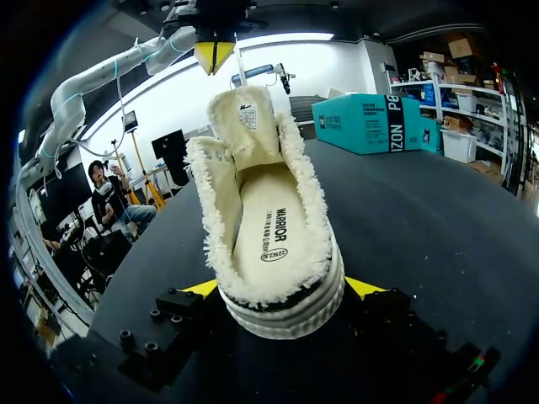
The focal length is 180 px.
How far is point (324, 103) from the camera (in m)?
0.462
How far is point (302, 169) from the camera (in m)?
0.095
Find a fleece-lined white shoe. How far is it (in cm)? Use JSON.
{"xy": [274, 254], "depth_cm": 9.2}
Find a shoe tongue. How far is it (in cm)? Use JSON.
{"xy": [244, 136], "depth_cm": 14.4}
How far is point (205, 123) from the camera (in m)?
2.872
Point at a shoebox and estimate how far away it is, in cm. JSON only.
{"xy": [364, 124], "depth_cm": 32.8}
